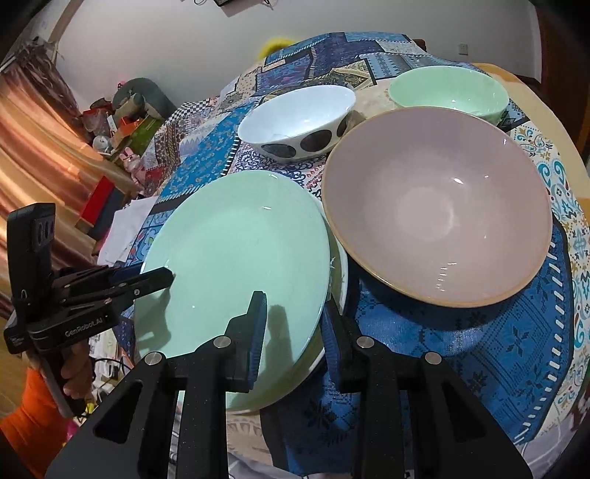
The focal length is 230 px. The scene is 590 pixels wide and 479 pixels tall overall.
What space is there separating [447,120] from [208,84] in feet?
5.603

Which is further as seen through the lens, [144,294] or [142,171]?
[142,171]

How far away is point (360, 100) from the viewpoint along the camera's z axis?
0.258 m

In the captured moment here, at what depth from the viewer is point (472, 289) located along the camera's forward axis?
0.086 m

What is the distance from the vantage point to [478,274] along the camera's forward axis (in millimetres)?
99

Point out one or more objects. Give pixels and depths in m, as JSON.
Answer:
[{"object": "large pink bowl", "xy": [439, 206], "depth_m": 0.145}, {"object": "small green bowl", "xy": [448, 92], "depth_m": 0.179}, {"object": "mint green plate", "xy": [236, 265], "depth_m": 0.159}, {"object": "white plate", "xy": [337, 265], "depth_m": 0.133}]

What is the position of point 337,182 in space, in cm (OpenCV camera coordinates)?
(3.2, -4.1, 14.4)

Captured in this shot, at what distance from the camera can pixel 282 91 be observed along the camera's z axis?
16.25 inches

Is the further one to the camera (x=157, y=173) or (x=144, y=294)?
(x=157, y=173)

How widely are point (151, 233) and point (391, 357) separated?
0.396 meters

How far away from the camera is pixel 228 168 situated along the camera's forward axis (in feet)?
1.093

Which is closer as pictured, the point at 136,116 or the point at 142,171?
the point at 142,171

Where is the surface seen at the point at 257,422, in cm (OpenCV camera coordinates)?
(-2.1, 12.4, 12.2)

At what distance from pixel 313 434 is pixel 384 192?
177mm

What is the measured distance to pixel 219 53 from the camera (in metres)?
1.062

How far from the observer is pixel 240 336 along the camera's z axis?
8.1 centimetres

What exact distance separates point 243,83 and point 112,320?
82.8cm

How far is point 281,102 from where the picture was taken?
0.904ft
